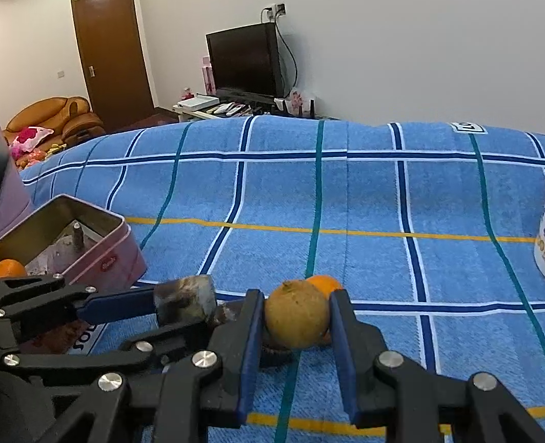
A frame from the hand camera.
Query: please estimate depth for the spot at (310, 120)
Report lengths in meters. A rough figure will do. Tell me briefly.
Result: The spot at (310, 120) appears at a camera distance of 0.32 m.
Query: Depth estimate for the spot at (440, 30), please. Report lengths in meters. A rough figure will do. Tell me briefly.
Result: The spot at (440, 30) has a depth from the camera of 0.90 m.
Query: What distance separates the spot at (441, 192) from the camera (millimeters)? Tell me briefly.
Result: From the viewpoint of this photo, the spot at (441, 192) is 246 mm away.
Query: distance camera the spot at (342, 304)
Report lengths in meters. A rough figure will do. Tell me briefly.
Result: The z-distance from the camera to the spot at (342, 304) is 0.10 m.
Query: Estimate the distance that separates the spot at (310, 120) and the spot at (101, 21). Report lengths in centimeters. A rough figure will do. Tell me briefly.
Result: The distance of the spot at (310, 120) from the spot at (101, 21) is about 446 cm.
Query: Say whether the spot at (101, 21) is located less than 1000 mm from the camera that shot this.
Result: No
